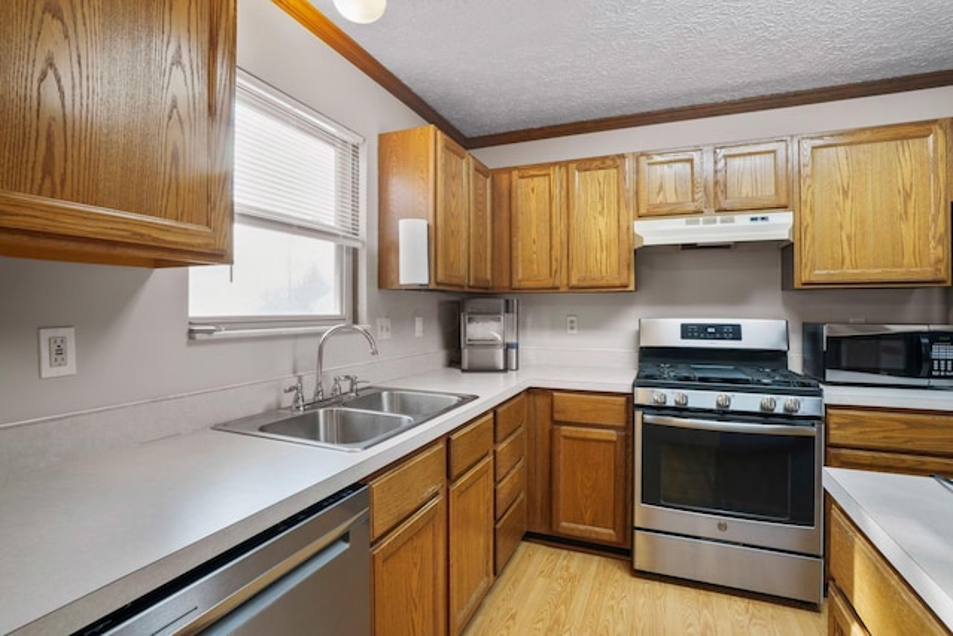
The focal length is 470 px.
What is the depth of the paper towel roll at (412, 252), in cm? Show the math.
Opposite edges: (412, 218), (414, 285)
True size ≈ 31.1 cm
Apparent size = √((414 - 412)² + (285 - 218)²) = 67 px
Distance from the camera = focal length × true size / apparent size = 470 × 31.1 / 67 = 218.2 cm
